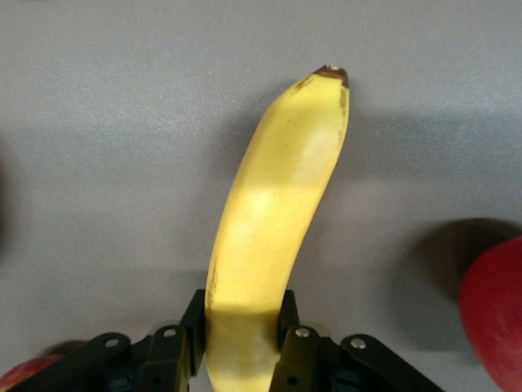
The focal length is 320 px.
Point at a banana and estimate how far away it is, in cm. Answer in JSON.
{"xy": [292, 153], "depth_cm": 12.0}
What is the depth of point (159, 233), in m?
0.171
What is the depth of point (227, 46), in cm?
14.9
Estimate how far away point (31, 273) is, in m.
0.180
